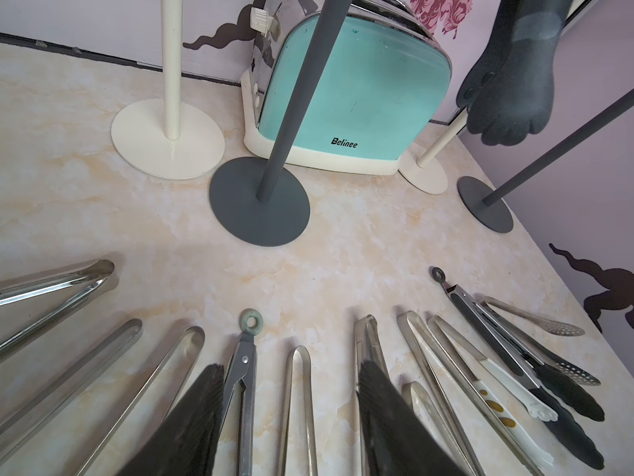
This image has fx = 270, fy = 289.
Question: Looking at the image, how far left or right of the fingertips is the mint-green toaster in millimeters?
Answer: 118 to the right

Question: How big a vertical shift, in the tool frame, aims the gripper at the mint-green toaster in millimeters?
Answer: 93 up

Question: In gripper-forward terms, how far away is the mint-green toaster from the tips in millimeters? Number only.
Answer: 302

